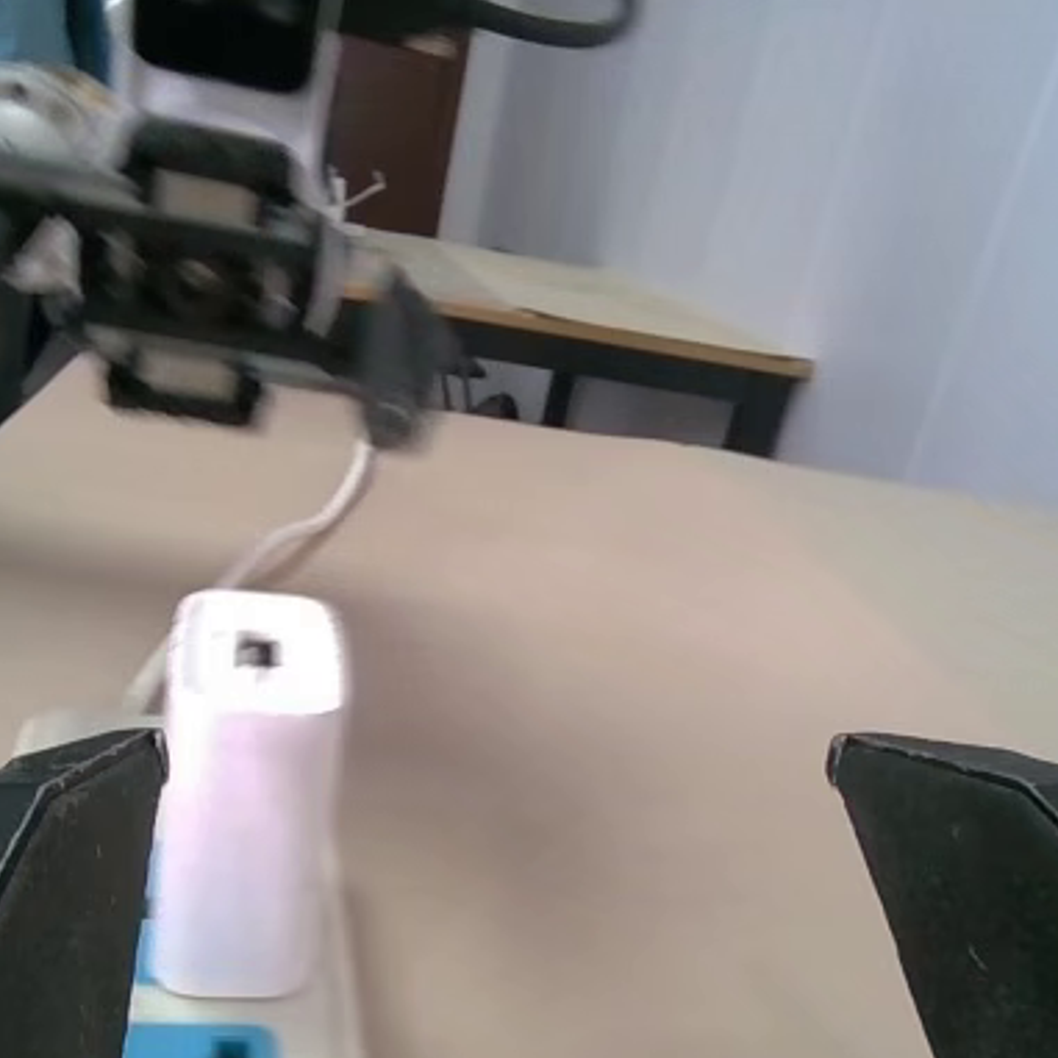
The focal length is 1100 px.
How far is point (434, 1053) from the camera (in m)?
0.191
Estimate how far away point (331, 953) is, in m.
0.205
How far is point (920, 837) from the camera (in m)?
0.089
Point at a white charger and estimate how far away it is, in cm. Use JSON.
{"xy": [206, 920], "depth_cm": 17.6}
